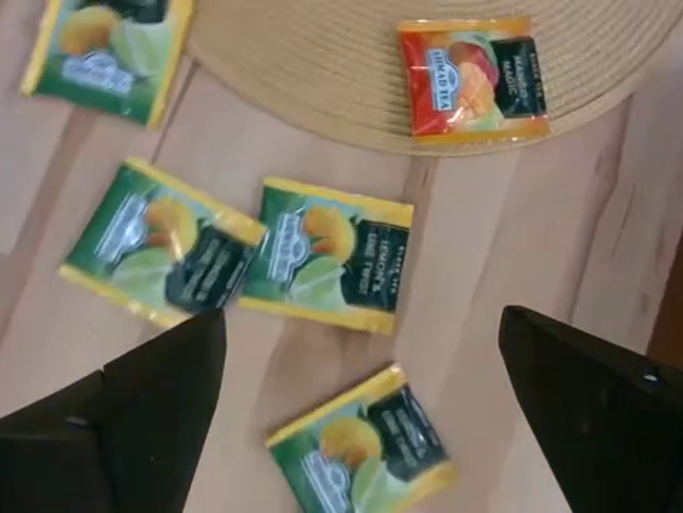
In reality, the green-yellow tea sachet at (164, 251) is 7.5 centimetres wide.
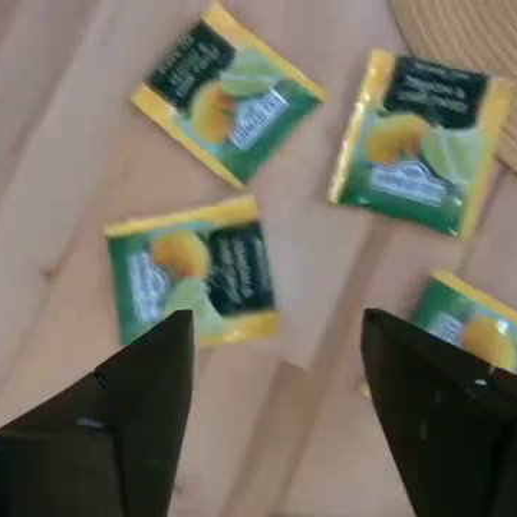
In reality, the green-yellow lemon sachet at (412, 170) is 6.6 centimetres wide.
